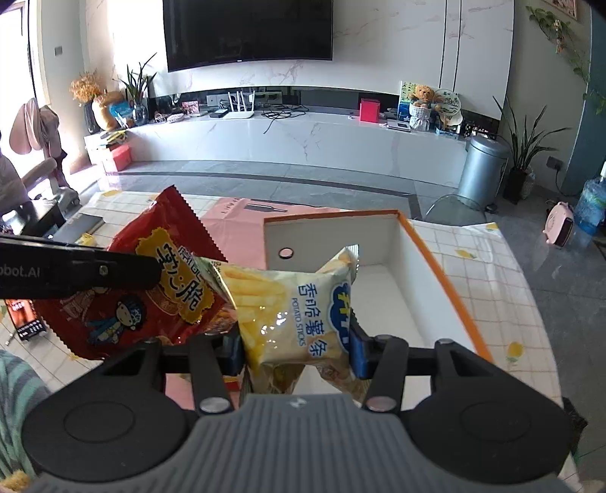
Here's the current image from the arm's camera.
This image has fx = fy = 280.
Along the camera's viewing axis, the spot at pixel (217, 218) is 0.61 m out.
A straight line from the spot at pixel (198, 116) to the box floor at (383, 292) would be 1.95 m long.
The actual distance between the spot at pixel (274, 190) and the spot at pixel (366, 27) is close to 1.21 m.
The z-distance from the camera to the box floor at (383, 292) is 0.45 m.
